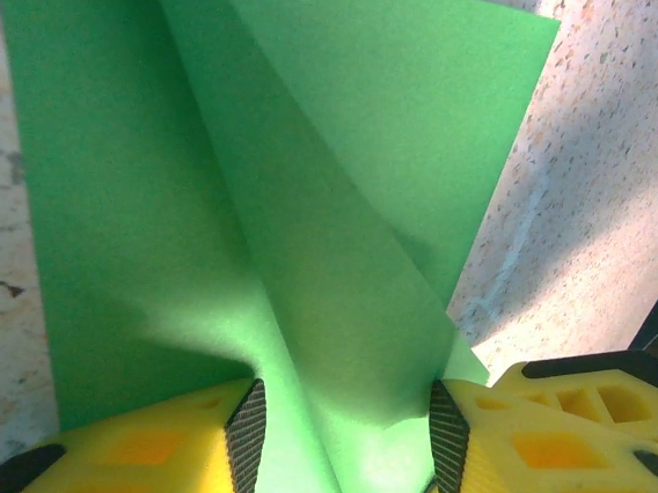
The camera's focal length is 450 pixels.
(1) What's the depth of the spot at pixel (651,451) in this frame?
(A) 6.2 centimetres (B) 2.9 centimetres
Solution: A
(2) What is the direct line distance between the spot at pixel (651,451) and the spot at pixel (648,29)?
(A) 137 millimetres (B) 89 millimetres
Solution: A
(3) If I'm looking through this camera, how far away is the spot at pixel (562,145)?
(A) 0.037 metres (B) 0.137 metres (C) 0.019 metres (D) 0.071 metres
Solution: B
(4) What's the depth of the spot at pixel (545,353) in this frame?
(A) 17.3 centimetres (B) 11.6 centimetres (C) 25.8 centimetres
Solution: C
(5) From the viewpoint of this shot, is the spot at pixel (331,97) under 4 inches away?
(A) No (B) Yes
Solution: B
